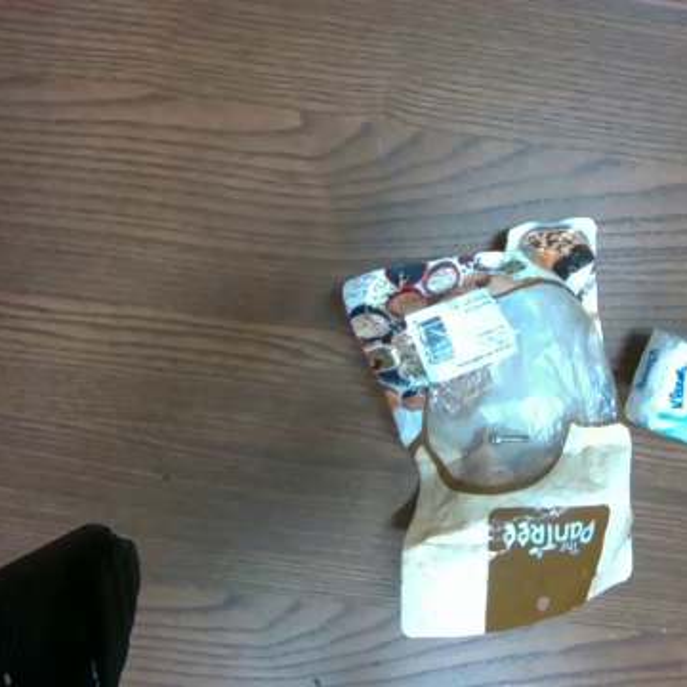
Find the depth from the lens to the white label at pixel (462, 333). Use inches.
It's roughly 12.5 inches from the lens.
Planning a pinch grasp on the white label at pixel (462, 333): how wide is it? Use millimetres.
It's about 47 millimetres across.
